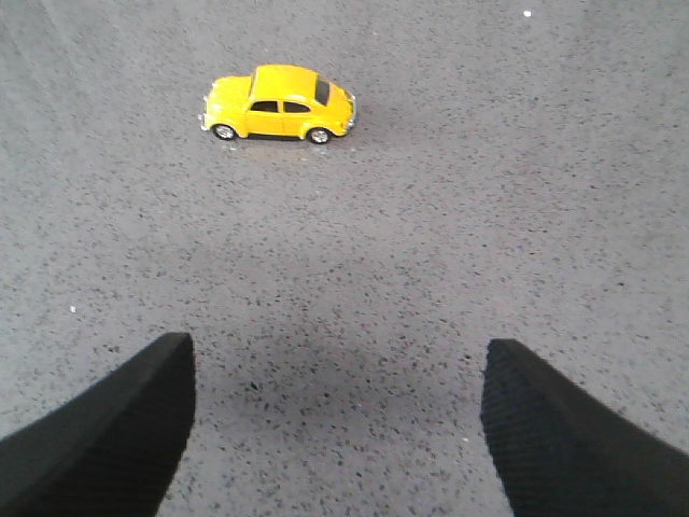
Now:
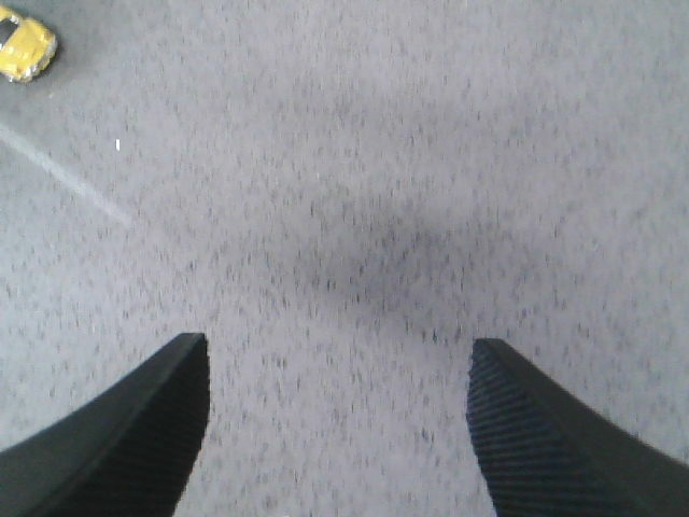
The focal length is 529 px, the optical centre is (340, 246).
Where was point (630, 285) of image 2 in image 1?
[411, 236]
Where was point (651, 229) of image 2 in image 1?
[422, 195]
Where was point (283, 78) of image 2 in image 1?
[111, 114]
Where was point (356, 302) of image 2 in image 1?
[186, 283]
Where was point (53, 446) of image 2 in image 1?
on the gripper
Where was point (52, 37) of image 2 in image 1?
out of view
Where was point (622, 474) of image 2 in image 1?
on the gripper
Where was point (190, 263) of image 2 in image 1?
[17, 274]
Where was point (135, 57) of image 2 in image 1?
out of view
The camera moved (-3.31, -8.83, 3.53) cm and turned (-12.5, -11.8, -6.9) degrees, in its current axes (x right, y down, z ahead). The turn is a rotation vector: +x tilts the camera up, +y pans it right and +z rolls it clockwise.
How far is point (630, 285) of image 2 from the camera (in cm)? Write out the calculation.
Match in image 1: (411, 236)
Lens distortion: small
With the camera's turn undone = (411, 236) rotated by (12.5, 11.8, 6.9) degrees = (539, 131)
Parallax in y = 131 - 285 = -154 px
Pixels from centre = 131 - 246 = -115 px
Depth = (focal length * move down - pixels from centre * move ahead) / parallax = (529 * (-8.83) - (-115) * 3.53) / (-154) = (-4671.07 - (-405.95)) / (-154) = -4265.12 / (-154) = 27.7 cm
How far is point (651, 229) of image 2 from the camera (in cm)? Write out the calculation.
Match in image 1: (422, 195)
Lens distortion: small
With the camera's turn undone = (422, 195) rotated by (12.5, 11.8, 6.9) degrees = (560, 86)
Parallax in y = 86 - 229 = -143 px
Pixels from centre = 86 - 246 = -160 px
Depth = (focal length * move down - pixels from centre * move ahead) / parallax = (529 * (-8.83) - (-160) * 3.53) / (-143) = (-4671.07 - (-564.8)) / (-143) = -4106.27 / (-143) = 28.7 cm
